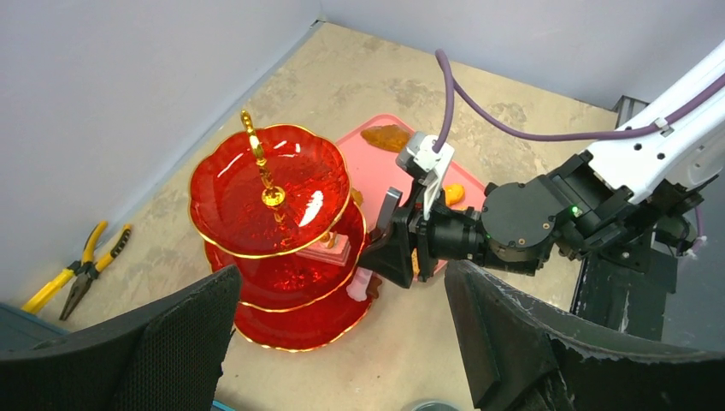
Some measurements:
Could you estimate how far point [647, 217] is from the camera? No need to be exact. approx. 21 inches
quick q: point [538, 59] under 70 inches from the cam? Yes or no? yes
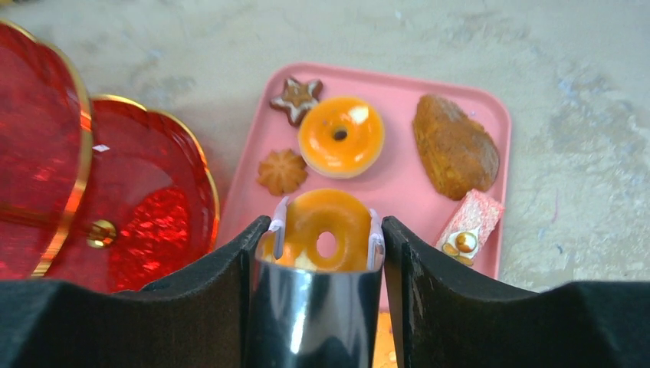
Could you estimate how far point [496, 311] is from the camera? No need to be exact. approx. 2 inches
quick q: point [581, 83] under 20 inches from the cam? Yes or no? yes
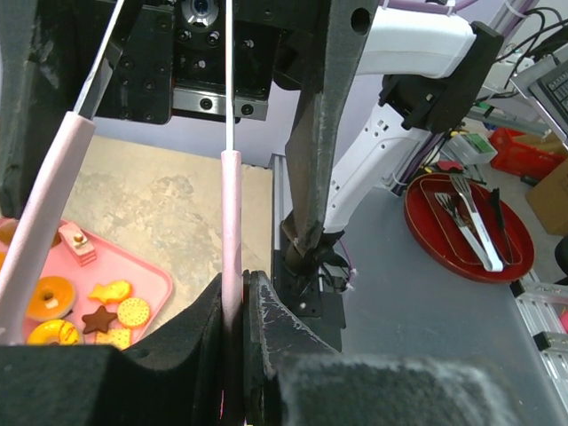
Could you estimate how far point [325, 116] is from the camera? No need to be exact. approx. 5 inches
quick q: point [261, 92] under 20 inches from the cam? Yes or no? yes
